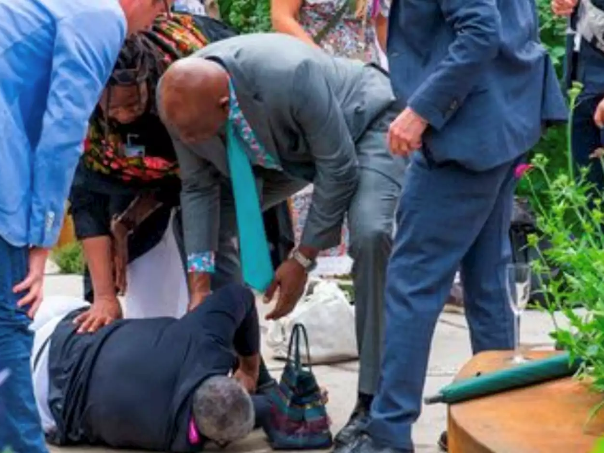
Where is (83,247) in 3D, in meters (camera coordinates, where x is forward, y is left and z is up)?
(9.19, 0.80, -0.08)

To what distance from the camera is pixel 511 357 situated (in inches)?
206

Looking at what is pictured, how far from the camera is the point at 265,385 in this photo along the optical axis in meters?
9.13

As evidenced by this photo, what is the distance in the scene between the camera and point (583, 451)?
156 inches

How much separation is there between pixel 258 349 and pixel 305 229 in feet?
2.94

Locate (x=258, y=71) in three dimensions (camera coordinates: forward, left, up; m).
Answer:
(7.87, 0.14, 0.48)

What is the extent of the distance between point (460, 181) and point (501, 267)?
24.0 inches

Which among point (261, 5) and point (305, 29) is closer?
point (305, 29)

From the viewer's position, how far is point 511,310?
7164mm

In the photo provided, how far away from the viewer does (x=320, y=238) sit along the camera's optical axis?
26.7 ft

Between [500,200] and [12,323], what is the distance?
1.95 m

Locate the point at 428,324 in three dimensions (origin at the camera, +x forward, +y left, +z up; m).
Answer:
(7.28, -0.37, -0.28)

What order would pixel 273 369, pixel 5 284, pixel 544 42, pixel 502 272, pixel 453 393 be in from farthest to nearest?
1. pixel 544 42
2. pixel 273 369
3. pixel 502 272
4. pixel 5 284
5. pixel 453 393

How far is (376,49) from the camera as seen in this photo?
10.8 metres

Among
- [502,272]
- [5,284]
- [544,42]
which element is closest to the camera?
[5,284]

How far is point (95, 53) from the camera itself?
20.3ft

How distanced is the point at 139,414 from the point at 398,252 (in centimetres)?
128

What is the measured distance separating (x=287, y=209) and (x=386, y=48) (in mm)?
1944

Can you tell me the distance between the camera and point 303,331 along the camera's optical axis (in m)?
8.85

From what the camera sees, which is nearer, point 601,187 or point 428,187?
point 428,187

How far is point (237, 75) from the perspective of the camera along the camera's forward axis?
25.9 ft

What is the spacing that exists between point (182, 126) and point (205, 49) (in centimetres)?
47

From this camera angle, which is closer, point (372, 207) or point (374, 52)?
point (372, 207)
